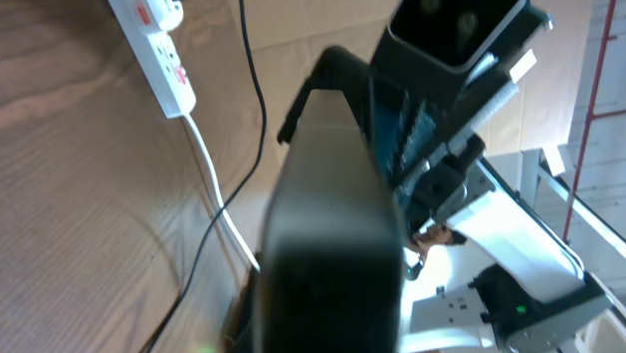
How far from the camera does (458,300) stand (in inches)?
15.90

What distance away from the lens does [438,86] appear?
152 millimetres

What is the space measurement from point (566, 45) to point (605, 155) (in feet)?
9.037

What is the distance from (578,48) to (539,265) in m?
0.666

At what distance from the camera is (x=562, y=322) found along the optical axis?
325mm

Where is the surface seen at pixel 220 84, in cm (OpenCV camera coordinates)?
(-17.8, -17.7, 61.9)

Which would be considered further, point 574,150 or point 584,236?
point 584,236

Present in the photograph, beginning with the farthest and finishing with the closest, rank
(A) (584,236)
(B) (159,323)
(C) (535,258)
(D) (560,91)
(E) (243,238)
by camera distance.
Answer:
(A) (584,236) → (D) (560,91) → (E) (243,238) → (B) (159,323) → (C) (535,258)

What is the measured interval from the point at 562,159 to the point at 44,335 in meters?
3.239

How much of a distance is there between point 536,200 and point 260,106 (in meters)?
3.455

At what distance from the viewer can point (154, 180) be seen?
1.225 feet

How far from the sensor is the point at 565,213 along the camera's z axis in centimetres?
303.7

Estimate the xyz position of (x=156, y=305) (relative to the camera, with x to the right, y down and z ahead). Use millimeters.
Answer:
(-166, 137, 340)

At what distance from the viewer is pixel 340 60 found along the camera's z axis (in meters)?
0.160

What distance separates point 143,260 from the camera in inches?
13.13

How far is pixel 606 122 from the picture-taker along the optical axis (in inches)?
100.79

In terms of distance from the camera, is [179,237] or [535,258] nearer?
[535,258]

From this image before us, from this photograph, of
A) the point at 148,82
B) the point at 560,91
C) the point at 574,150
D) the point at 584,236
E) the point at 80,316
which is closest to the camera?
the point at 80,316

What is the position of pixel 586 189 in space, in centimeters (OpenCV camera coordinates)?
(246.2, 12.1, 287.3)

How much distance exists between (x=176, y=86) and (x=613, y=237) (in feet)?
11.951

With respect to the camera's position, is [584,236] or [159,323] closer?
[159,323]

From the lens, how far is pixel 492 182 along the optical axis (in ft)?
0.840

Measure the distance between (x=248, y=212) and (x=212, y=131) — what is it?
0.180 m
